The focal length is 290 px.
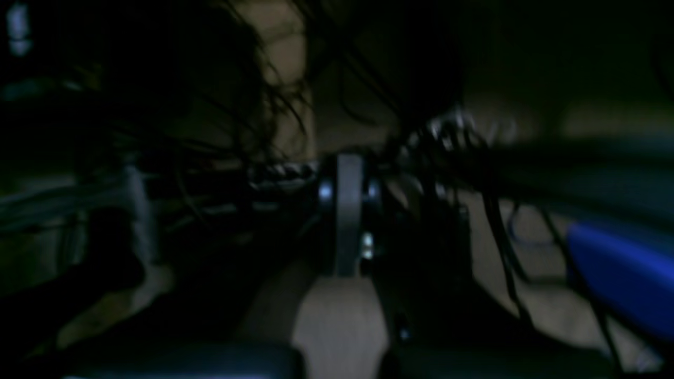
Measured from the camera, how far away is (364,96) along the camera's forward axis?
0.33 m
